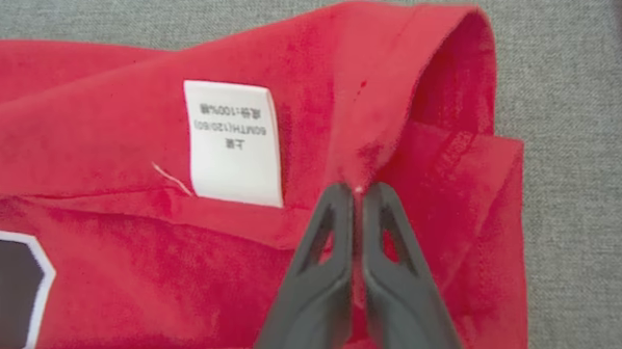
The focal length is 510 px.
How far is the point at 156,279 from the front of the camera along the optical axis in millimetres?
158

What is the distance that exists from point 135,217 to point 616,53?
0.519 ft

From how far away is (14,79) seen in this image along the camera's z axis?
176mm

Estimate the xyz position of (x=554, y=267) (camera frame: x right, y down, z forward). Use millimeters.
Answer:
(68, 26, 137)

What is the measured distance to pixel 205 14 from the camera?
18.2cm

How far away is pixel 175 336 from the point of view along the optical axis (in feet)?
0.50

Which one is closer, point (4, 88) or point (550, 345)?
point (550, 345)

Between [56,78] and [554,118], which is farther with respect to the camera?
[56,78]

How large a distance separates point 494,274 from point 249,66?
3.51 inches

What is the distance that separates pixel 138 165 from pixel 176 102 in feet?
0.07

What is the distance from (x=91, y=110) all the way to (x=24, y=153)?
0.083 ft

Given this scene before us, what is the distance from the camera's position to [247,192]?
0.487 ft

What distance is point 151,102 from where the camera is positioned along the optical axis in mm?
153

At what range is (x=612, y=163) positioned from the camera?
5.54 inches

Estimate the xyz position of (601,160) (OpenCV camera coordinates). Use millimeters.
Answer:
(86, -4, 141)

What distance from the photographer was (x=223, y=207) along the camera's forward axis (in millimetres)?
151

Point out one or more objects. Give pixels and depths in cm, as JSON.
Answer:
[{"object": "label", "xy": [233, 139], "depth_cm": 14.6}]

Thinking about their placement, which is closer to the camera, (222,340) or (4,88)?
(222,340)
